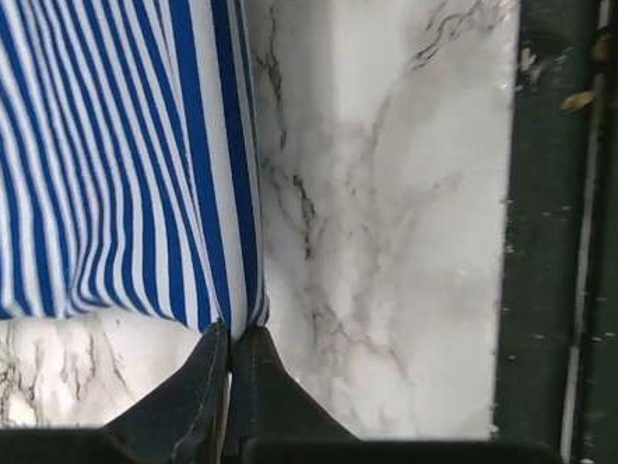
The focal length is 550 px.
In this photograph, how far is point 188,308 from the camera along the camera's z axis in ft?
0.636

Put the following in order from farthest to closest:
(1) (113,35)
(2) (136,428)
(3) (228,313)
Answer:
(1) (113,35)
(3) (228,313)
(2) (136,428)

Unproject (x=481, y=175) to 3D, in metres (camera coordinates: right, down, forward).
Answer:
(0.057, -0.019, 0.189)

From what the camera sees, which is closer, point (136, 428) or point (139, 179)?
point (136, 428)

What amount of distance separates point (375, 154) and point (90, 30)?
0.108 meters

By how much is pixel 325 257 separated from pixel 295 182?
0.095ft

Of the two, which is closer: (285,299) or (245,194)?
(245,194)

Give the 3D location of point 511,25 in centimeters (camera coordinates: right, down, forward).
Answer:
(6.4, -6.5, 18.4)

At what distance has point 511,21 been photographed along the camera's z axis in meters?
0.184

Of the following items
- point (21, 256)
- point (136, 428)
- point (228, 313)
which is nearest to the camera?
point (136, 428)

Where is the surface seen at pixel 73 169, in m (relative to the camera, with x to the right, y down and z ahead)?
(-0.089, -0.023, 0.201)

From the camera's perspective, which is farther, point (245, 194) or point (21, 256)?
point (21, 256)

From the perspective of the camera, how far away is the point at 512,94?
0.186 metres

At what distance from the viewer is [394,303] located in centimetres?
19.7

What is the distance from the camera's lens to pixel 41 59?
0.644 feet

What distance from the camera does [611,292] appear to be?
0.189m

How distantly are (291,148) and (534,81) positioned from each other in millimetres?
83

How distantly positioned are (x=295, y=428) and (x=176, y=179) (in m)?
0.128

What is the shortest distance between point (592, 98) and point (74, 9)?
0.176 m

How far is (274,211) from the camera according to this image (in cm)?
20.0

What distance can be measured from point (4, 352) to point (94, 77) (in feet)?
0.401

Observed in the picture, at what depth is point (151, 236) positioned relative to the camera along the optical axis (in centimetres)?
19.5

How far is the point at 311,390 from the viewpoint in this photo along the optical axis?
20.4cm
